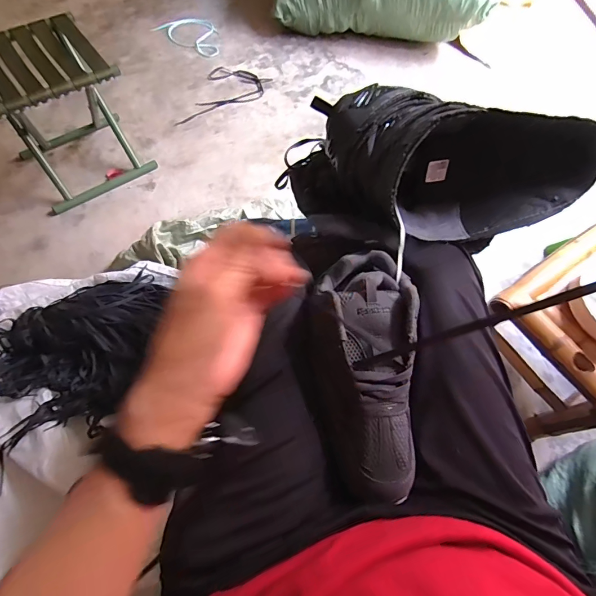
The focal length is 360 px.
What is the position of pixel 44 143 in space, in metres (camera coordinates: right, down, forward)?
(-0.740, -0.450, 1.054)

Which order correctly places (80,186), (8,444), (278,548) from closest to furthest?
(278,548)
(8,444)
(80,186)

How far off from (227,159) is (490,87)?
1.10 meters

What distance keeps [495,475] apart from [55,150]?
132.2 centimetres

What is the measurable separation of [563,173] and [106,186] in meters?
1.08

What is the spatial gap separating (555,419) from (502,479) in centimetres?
46.4

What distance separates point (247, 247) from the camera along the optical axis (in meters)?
0.25

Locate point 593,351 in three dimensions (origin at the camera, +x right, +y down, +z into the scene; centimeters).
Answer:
(51.6, 9.3, 63.0)

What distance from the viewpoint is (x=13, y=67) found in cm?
80.2

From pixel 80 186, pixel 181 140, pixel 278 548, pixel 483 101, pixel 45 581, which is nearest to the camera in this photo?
pixel 45 581

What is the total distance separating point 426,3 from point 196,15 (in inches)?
34.35

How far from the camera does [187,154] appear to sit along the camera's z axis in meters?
1.12

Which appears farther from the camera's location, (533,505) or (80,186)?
(80,186)

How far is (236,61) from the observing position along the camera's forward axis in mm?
1340

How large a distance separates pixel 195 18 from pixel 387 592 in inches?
71.83

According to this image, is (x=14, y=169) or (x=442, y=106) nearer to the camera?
(x=442, y=106)

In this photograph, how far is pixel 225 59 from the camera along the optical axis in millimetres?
1333

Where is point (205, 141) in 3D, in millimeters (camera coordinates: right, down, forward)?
(-298, -504, 1159)

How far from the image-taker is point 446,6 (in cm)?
120.9

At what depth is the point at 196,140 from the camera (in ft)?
3.79

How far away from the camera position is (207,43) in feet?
4.48

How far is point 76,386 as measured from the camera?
70.9 cm

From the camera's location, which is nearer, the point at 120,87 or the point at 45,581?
the point at 45,581
